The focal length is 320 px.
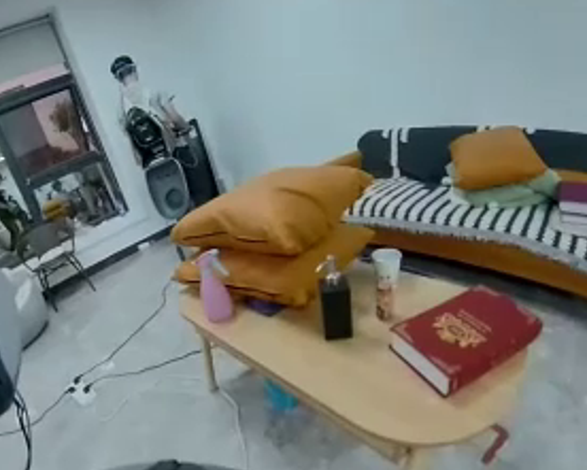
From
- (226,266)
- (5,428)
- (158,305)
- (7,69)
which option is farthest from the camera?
(7,69)

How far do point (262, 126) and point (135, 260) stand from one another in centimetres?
173.5

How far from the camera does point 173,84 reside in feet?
10.847

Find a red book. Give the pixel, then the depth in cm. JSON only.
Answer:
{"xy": [468, 337], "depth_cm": 60.1}

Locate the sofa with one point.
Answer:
(520,226)

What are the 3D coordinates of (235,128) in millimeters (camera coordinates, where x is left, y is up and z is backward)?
(527, 1052, -3159)

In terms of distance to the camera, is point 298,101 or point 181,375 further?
point 298,101

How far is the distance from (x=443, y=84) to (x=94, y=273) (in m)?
3.185

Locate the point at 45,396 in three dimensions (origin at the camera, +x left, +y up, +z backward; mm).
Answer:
(1246, -809, -1170)

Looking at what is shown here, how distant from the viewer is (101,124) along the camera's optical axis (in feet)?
9.028

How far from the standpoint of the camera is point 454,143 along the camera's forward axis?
1785 mm

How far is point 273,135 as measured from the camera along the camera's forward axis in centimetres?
288.1

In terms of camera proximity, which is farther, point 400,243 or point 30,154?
point 30,154

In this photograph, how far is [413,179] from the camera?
2.087m

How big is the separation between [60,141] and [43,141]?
0.171m

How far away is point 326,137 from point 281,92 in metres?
0.531

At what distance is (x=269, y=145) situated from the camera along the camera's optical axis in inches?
116.27

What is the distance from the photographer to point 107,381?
4.167 ft

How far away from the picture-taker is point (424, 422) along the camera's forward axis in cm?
49.2
